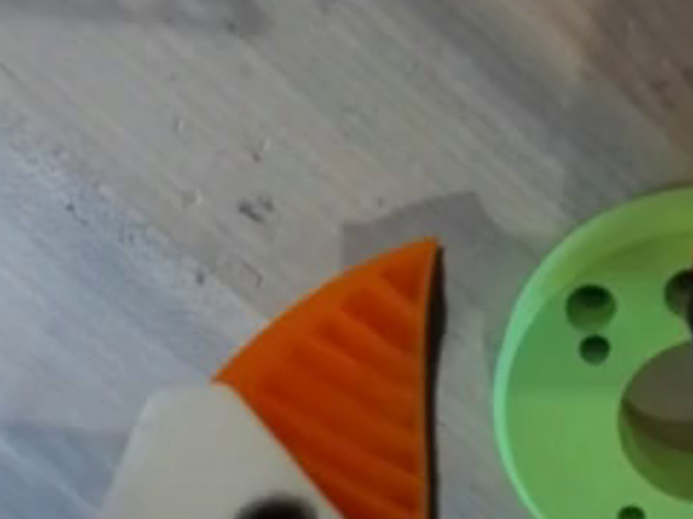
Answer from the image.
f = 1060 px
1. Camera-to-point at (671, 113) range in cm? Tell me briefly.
Around 20 cm.
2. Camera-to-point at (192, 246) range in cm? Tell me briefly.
Around 24 cm.
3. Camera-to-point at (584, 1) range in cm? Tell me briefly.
Around 19 cm.
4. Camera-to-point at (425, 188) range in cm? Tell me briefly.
Around 22 cm.
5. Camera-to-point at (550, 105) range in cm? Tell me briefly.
Around 20 cm.
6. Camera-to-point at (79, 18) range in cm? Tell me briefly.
Around 22 cm.
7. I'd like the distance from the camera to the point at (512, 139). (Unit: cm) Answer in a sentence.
The point at (512, 139) sits about 21 cm away.
